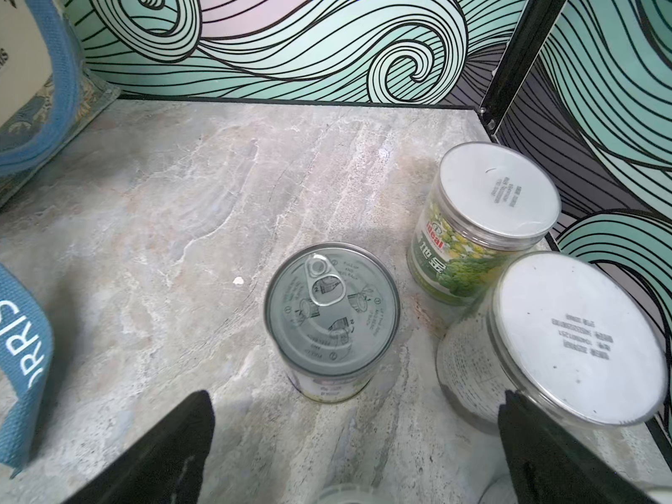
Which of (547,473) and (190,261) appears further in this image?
(190,261)

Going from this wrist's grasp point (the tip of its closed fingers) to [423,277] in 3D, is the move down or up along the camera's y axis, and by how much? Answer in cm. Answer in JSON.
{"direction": "up", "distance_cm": 2.9}

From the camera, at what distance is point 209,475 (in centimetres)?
17.9

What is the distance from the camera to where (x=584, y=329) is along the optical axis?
0.14 m

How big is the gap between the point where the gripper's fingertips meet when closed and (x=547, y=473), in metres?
0.05

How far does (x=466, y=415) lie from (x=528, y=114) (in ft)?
1.36

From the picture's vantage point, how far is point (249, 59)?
15.37 inches

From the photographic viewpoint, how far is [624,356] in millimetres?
131

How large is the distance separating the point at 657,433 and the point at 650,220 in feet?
0.57

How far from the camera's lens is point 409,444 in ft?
0.62

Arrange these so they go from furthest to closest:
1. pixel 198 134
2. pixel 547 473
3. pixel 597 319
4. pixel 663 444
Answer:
pixel 198 134 > pixel 663 444 > pixel 597 319 > pixel 547 473

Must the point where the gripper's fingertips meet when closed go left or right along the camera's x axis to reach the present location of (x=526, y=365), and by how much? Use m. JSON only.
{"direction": "right", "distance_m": 0.083}

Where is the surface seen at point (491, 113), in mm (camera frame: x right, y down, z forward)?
(266, -220, 460)

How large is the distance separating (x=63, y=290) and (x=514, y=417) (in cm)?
30.2

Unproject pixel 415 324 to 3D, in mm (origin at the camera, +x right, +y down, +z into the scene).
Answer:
(69, 57, 238)

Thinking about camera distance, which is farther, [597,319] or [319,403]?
[319,403]

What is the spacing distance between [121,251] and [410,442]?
27.0cm

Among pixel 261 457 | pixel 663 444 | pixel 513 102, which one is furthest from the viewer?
pixel 513 102

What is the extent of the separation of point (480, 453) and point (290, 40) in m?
0.46

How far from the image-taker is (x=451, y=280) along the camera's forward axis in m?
0.22

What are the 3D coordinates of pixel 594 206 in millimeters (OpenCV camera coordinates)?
(297, -49, 301)

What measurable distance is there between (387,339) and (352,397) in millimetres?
79

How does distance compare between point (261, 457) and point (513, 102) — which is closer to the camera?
point (261, 457)

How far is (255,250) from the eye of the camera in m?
0.27

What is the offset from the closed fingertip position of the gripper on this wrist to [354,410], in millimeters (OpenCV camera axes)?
(5, 55, 105)

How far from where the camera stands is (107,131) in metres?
0.33

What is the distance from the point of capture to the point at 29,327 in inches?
7.69
